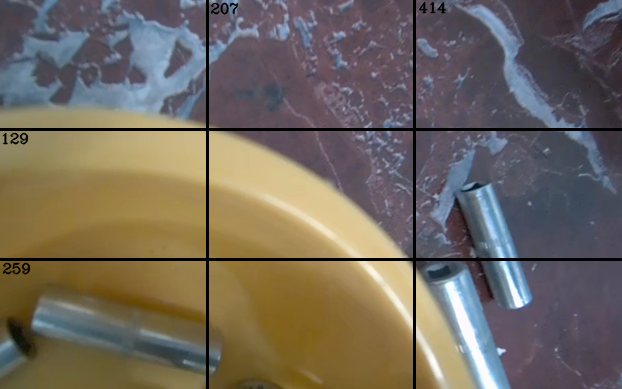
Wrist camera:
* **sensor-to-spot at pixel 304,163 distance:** 12 centimeters.
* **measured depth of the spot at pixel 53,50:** 8 centimeters.
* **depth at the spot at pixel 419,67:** 15 centimeters.
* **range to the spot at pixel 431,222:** 14 centimeters.
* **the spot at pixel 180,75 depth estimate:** 10 centimeters.
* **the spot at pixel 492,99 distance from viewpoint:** 16 centimeters.
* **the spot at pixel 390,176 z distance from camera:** 14 centimeters.
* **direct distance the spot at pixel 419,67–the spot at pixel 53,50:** 12 centimeters.
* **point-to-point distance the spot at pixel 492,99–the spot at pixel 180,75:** 13 centimeters.
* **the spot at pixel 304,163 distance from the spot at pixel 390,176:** 4 centimeters.
